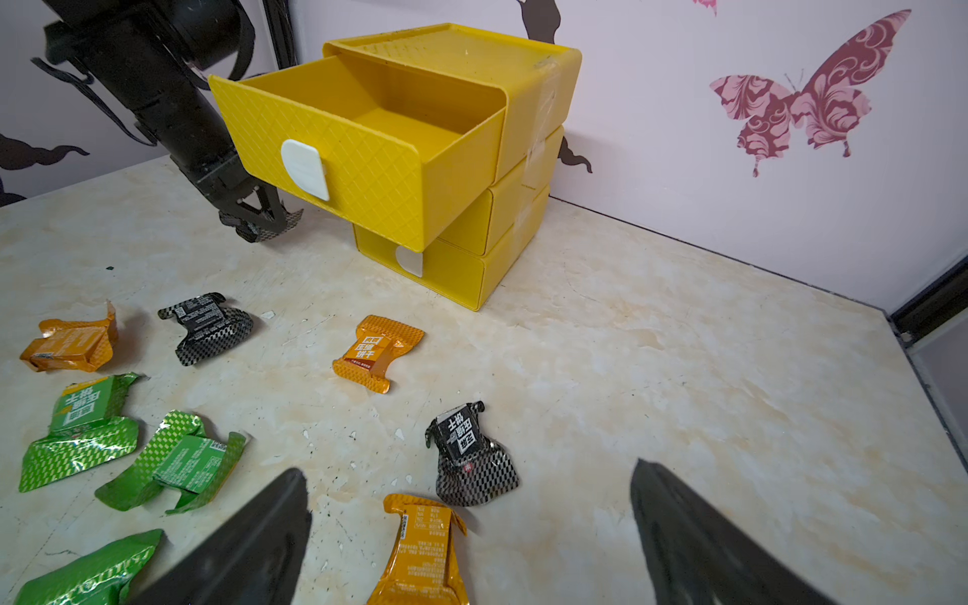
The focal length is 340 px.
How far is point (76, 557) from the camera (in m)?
0.221
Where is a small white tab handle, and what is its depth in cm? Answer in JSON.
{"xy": [300, 156], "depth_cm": 22.0}
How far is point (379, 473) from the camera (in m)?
0.274
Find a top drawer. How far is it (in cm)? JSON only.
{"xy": [441, 122], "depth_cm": 36.0}
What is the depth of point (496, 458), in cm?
27.7
